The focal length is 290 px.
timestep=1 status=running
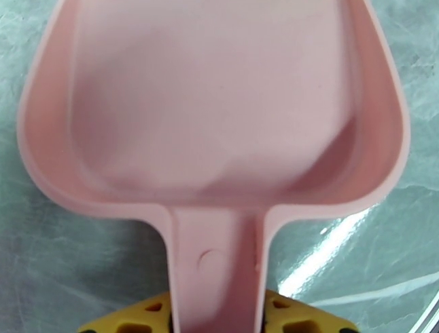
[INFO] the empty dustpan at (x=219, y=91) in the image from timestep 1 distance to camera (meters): 0.114
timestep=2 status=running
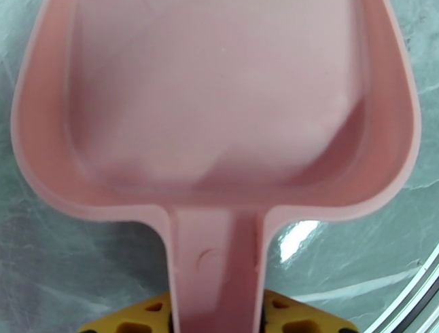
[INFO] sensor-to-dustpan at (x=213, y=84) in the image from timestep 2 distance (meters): 0.101
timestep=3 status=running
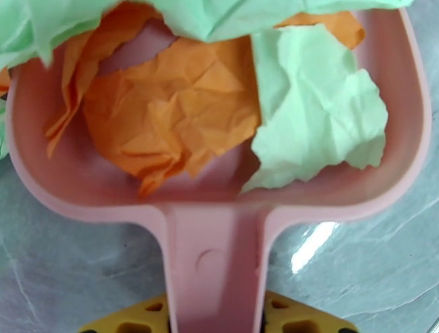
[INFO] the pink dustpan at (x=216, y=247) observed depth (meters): 0.061
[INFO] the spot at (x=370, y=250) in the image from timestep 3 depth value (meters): 0.103
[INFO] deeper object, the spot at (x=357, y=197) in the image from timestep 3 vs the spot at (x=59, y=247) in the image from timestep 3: spot at (x=59, y=247) in the image from timestep 3
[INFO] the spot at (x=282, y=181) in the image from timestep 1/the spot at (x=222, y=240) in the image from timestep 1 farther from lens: spot at (x=282, y=181) in the image from timestep 1
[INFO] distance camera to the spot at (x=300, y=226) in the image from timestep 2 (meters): 0.116
